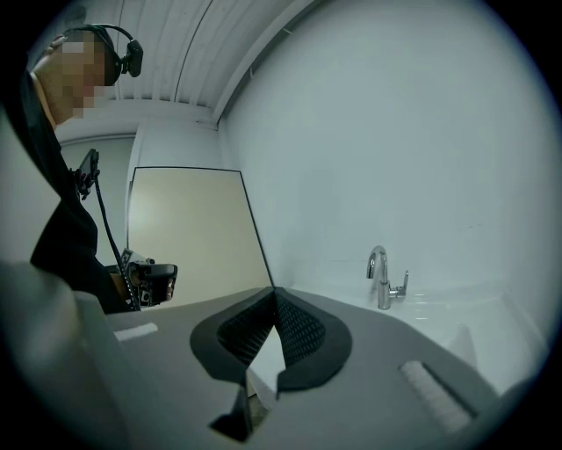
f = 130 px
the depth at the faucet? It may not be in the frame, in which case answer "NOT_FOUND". Approximately 39.4 cm
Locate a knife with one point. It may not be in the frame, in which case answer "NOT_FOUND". NOT_FOUND
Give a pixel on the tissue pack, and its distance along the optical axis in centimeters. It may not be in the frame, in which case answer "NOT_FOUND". NOT_FOUND
